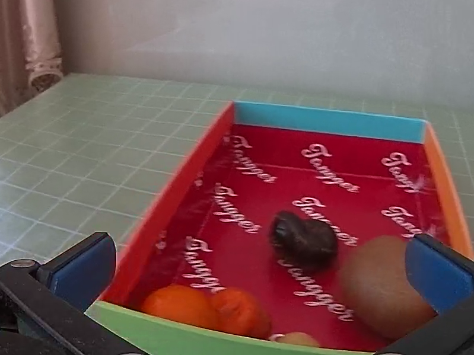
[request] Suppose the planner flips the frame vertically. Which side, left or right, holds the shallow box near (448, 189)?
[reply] Right.
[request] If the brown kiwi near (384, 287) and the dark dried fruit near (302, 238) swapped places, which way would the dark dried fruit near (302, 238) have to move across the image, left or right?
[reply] Right.
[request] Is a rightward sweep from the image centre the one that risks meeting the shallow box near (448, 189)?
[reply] Yes.
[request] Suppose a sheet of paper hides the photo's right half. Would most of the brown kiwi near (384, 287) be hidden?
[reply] Yes.
